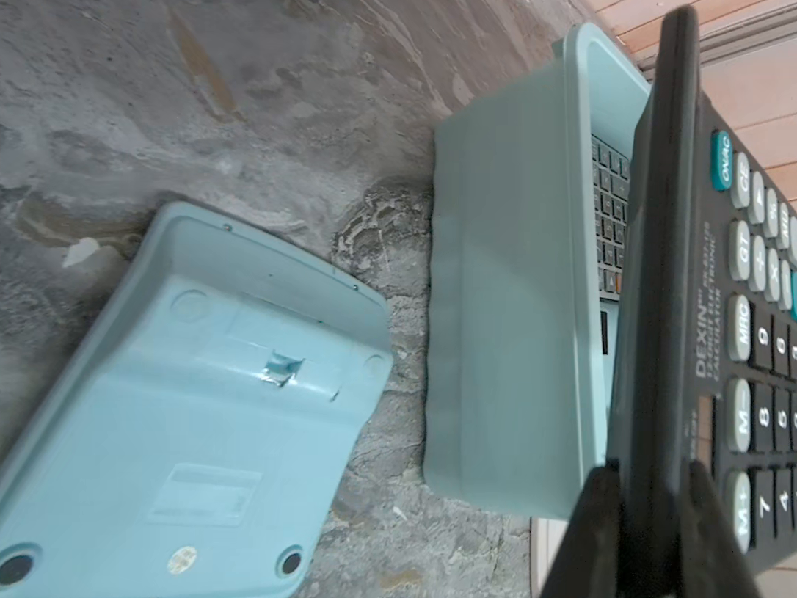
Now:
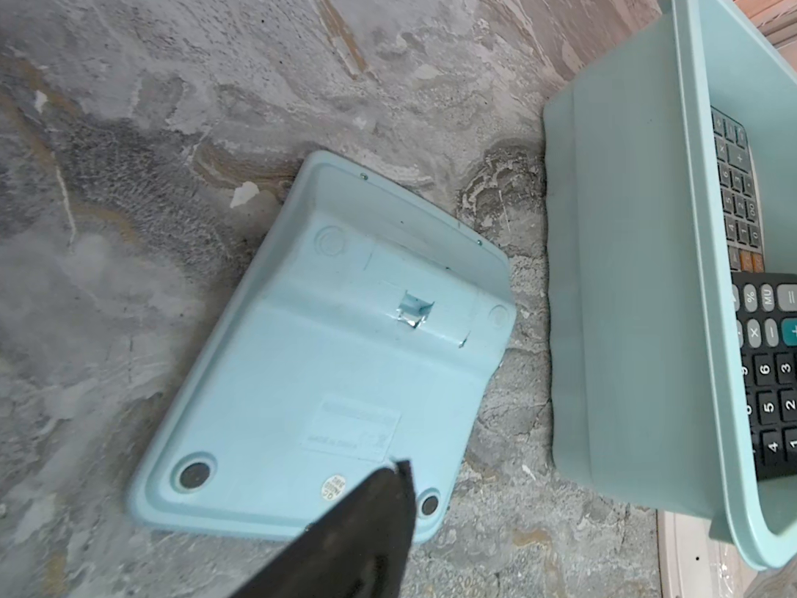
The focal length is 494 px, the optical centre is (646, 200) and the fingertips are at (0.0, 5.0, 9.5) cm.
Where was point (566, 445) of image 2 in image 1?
[439, 462]
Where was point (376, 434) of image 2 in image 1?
[233, 498]
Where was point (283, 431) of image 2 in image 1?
[124, 508]
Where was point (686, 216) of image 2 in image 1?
[563, 265]
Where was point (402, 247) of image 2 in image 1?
[270, 304]
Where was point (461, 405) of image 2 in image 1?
[329, 460]
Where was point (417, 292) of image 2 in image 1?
[286, 350]
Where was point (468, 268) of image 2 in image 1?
[343, 317]
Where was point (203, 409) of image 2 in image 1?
[26, 497]
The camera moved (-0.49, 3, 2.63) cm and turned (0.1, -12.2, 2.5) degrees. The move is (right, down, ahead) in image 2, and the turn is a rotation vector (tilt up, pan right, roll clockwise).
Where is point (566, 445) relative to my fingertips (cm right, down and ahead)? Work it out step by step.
Match in image 1: (439, 462)
Lens distortion: small, but non-square pixels can throw off triangulation
Estimated depth ~ 28.5 cm
Right of the camera ~ -4.6 cm
Down from the camera ~ 13.2 cm
Offset = (right, down, depth) - fingertips = (-4.6, 13.2, 28.5) - (0.0, 5.0, 9.5) = (-4.6, 8.2, 19.0) cm
If I closed now, would that point be between the fingertips? no
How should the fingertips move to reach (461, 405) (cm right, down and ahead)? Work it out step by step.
Match in image 1: (329, 460)
Lens distortion: small, but non-square pixels can throw off triangulation
Estimated depth ~ 24.1 cm
Right of the camera ~ -9.0 cm
Down from the camera ~ 9.3 cm
Offset = (right, down, depth) - fingertips = (-9.0, 9.3, 24.1) - (0.0, 5.0, 9.5) = (-9.0, 4.3, 14.6) cm
If I closed now, would that point be between the fingertips? no
